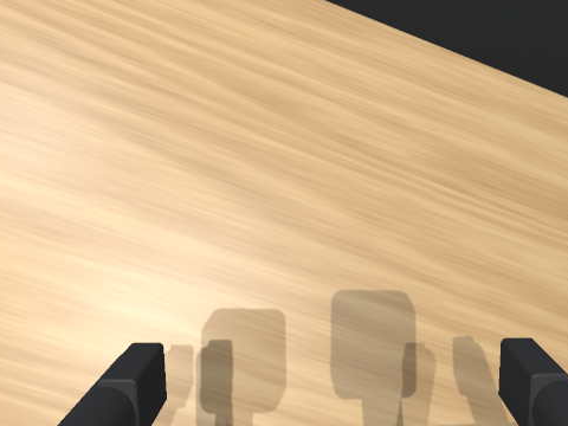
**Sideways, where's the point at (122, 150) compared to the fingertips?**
left by 3.7 in

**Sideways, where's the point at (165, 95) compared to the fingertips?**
left by 3.1 in

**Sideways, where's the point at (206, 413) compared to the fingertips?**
left by 2.1 in

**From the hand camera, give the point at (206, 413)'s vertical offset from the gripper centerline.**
down by 2.1 in

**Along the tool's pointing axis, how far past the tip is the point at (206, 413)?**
2.7 in

